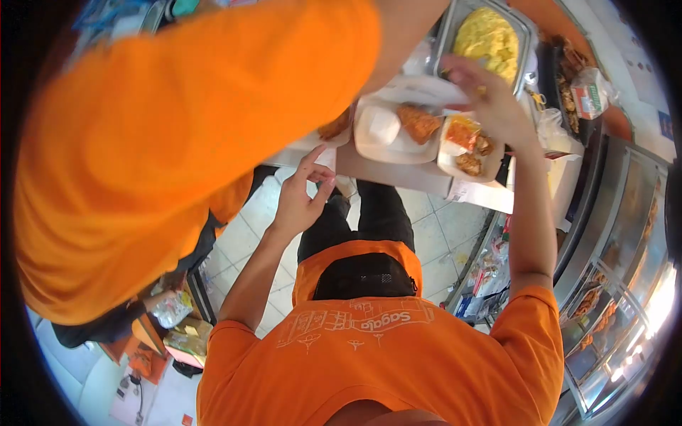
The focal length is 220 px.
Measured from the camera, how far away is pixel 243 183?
49.6 centimetres

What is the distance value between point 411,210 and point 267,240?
48.68 inches

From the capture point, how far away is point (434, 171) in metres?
0.486

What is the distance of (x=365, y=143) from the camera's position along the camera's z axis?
0.418 metres

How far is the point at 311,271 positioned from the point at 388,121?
39.8 cm

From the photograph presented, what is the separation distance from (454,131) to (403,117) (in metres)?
0.116

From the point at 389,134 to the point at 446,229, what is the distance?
127.5cm

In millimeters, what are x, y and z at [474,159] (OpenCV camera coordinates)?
(315, -138, 472)

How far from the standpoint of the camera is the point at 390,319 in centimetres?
27.6

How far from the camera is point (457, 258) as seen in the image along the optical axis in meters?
1.609

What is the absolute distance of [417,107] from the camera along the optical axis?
0.433 meters

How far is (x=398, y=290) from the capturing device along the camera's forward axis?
1.389 ft

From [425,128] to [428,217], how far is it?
1148 mm

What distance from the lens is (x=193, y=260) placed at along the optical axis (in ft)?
1.295

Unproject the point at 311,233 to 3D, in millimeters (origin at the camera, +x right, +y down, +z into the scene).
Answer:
(-121, 64, 711)

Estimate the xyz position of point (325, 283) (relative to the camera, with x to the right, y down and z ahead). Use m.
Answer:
(-0.051, 0.148, 0.452)

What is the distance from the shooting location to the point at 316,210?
13.80 inches
